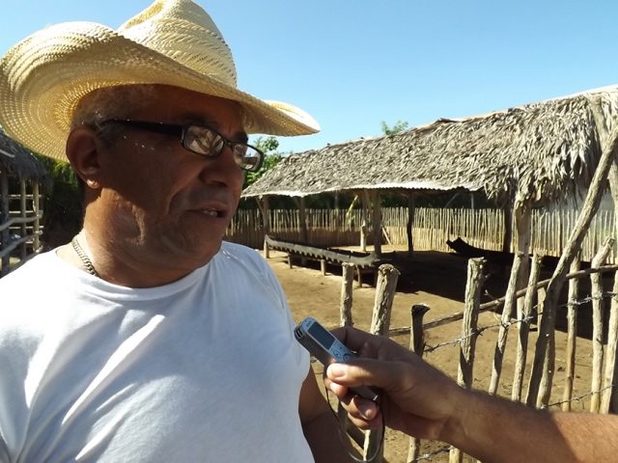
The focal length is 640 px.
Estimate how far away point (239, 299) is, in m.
0.655
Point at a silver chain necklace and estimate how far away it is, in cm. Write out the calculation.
Pixel: (84, 258)
Opposite edges: (72, 239), (98, 277)
Size in pixels = sqrt((98 - 72)**2 + (277 - 239)**2) = 46 px
Actual size ~ 4.4 cm
Depth = focal length * actual size / size in pixels = 640 * 4.4 / 46 = 61.2 cm
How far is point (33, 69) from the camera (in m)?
0.653
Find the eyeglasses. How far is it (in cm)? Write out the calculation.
Pixel: (200, 142)
Opposite edges: (99, 122), (262, 159)
Size in pixels = sqrt((262 - 99)**2 + (159 - 122)**2) = 167 px
Actual size ~ 16.2 cm
Depth = focal length * actual size / size in pixels = 640 * 16.2 / 167 = 62.1 cm
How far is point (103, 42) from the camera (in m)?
0.604
